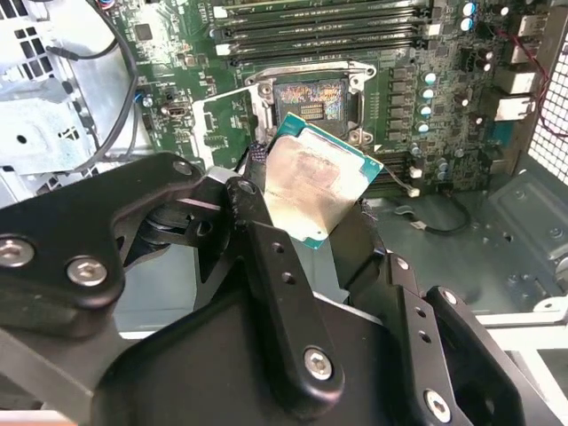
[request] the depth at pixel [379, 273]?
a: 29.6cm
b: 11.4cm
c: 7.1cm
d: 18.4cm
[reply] b
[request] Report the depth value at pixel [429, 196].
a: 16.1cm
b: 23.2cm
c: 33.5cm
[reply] c
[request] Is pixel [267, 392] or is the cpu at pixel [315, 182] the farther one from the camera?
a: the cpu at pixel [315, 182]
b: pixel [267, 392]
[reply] a
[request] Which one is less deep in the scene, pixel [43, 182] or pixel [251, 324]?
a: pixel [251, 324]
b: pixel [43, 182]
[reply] a
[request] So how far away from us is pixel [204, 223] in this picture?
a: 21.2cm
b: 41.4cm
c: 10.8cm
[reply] c
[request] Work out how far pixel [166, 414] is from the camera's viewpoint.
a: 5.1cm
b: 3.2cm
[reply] a
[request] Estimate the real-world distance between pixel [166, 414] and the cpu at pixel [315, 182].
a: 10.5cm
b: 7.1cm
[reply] a
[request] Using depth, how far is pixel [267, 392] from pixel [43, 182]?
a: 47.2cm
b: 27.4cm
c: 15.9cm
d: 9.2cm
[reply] b
